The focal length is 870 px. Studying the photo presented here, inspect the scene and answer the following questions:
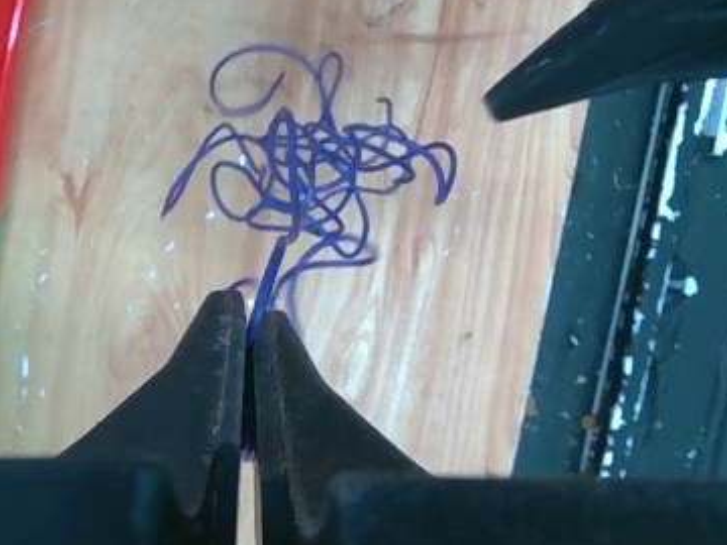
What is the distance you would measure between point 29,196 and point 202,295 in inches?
3.27

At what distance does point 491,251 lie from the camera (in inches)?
14.84

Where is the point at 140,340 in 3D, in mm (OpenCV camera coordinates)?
(-94, 28, 361)

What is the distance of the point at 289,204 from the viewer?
36.2 cm

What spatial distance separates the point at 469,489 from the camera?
0.117 feet

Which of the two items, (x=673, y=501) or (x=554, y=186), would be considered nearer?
(x=673, y=501)

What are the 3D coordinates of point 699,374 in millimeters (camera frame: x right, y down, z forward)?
(142, 43, 397)

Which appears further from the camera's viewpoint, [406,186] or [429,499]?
[406,186]

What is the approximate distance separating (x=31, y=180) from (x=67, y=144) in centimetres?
2.1

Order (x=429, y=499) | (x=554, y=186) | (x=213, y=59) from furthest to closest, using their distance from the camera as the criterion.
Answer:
1. (x=554, y=186)
2. (x=213, y=59)
3. (x=429, y=499)

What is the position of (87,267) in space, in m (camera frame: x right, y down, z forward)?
(-0.115, -0.002, 0.353)

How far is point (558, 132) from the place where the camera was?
0.374 metres

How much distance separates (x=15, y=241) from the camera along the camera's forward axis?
347mm

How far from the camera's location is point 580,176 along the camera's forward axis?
38.3cm

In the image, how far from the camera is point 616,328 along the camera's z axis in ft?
1.291

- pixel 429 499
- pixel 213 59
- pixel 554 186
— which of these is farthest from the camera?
pixel 554 186

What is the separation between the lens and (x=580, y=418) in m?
0.397

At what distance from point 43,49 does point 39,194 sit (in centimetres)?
6.0

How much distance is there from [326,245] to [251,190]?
0.127ft

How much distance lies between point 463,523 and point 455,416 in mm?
355

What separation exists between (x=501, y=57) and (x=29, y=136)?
198 mm

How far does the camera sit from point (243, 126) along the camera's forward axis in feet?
1.164

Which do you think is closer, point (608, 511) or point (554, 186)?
point (608, 511)
